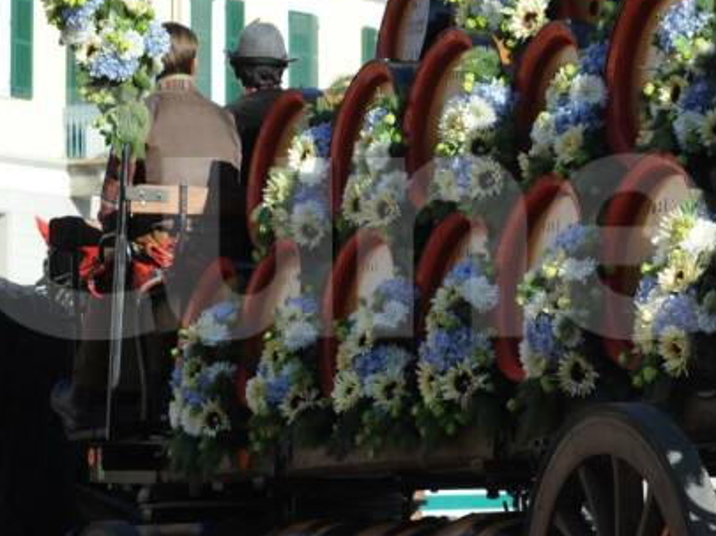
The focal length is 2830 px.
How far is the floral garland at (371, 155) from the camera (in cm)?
801.6
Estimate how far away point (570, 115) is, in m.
7.316
